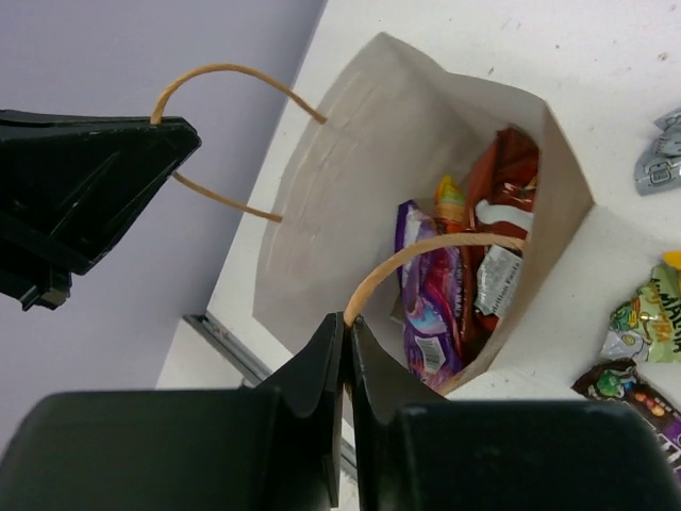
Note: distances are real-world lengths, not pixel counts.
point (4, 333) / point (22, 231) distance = 512 mm
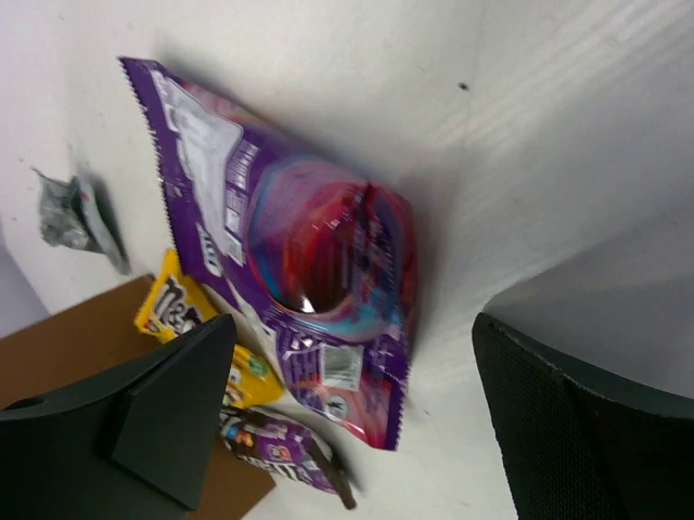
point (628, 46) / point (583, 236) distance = 50 mm
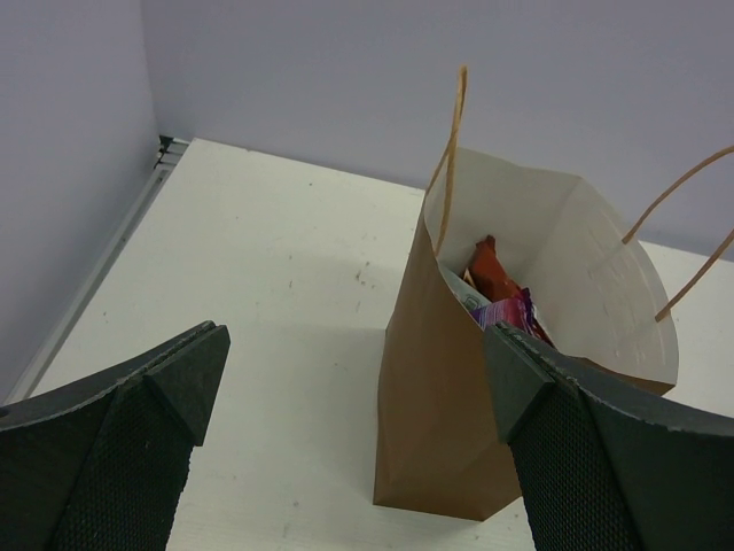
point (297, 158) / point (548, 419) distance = 726 mm
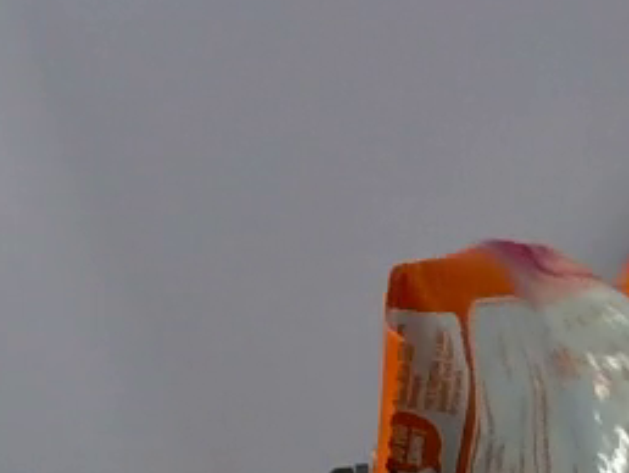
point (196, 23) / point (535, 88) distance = 310 mm
